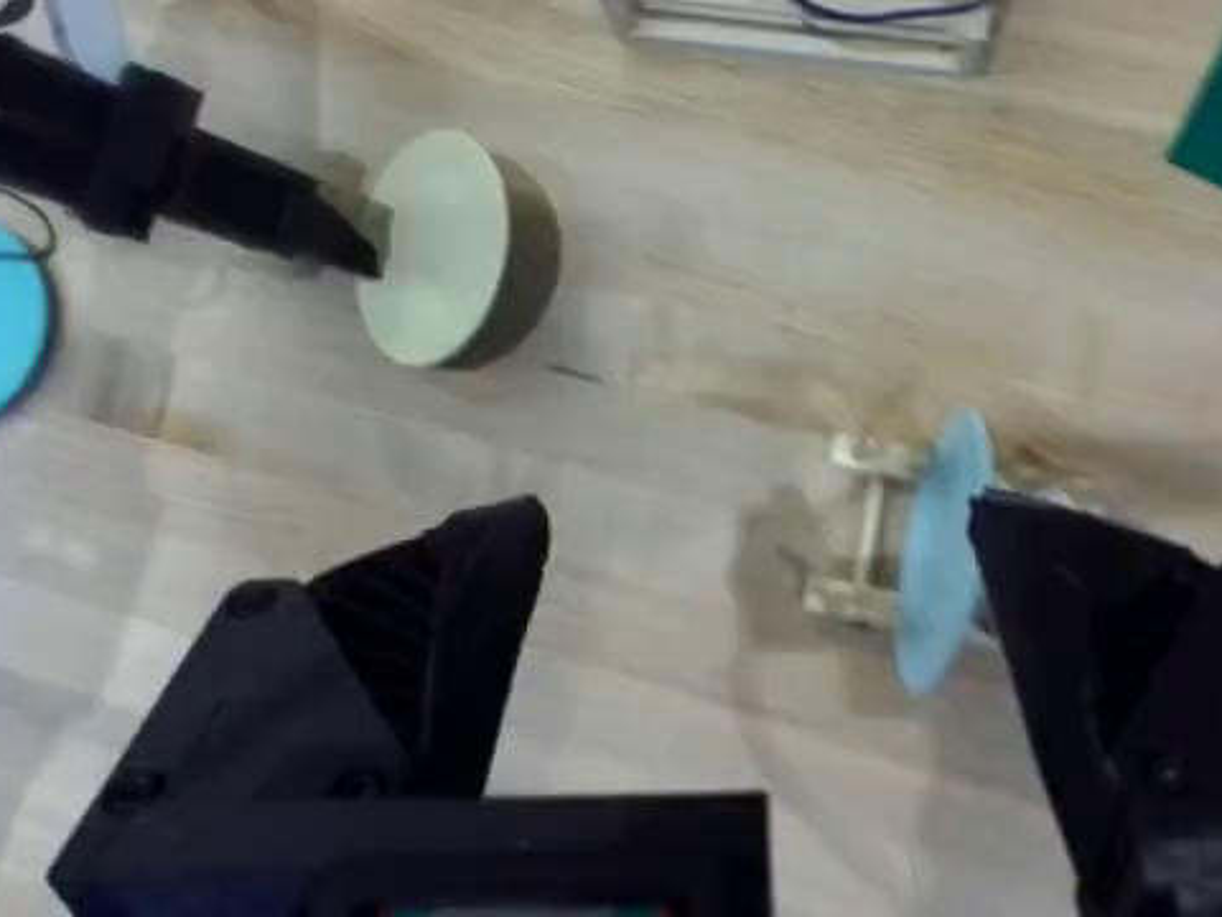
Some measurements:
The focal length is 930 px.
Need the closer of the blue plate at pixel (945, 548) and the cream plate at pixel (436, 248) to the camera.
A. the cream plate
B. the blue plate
B.
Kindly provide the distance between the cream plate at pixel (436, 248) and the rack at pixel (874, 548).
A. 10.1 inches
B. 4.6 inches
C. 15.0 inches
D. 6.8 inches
A.
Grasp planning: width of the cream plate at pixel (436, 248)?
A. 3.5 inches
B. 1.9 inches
A.
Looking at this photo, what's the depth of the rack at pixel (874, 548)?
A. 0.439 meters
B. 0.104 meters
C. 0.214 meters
A.
